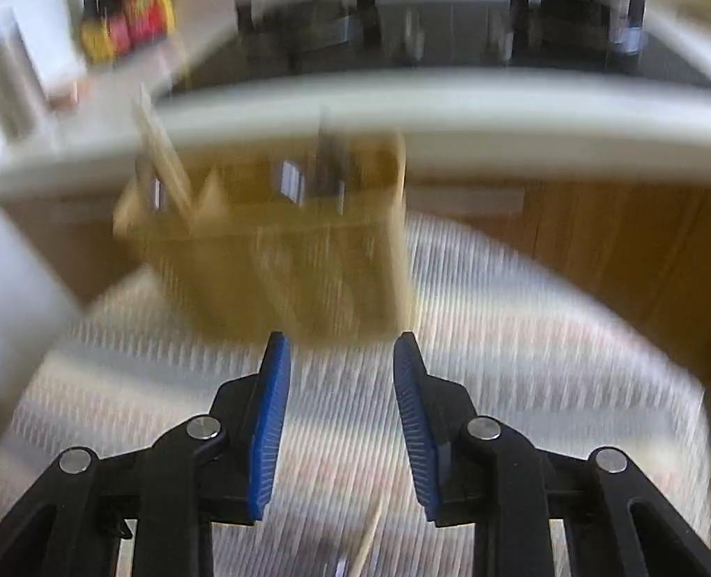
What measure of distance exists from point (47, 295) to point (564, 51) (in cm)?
91.1

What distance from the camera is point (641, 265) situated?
44.9cm

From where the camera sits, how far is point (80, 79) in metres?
0.54

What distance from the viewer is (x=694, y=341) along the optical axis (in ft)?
1.79

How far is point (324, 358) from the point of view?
1.102ft

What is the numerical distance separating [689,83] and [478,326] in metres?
0.40

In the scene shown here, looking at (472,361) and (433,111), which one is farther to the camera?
(433,111)

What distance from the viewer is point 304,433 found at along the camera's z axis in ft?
0.98

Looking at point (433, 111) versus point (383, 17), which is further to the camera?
point (383, 17)

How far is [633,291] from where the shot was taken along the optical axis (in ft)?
1.59

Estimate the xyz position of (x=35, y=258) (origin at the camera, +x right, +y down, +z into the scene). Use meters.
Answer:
(-0.573, -0.039, 0.610)

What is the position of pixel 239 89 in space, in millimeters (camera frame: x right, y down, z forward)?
(-133, -226, 438)

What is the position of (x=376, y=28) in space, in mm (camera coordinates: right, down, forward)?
(32, -359, 516)

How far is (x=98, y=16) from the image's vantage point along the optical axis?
0.57m

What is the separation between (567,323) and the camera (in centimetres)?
31.3

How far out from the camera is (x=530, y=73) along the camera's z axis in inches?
14.82

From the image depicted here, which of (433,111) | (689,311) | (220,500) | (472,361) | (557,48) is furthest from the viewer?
(689,311)

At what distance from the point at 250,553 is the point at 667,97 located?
1.827 feet

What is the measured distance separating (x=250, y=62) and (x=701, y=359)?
88.7 cm

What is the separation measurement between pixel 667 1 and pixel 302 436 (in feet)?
3.46

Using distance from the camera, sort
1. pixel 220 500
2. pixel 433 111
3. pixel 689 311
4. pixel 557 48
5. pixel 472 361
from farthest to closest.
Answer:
pixel 689 311 → pixel 557 48 → pixel 433 111 → pixel 472 361 → pixel 220 500

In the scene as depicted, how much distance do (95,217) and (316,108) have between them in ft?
1.18
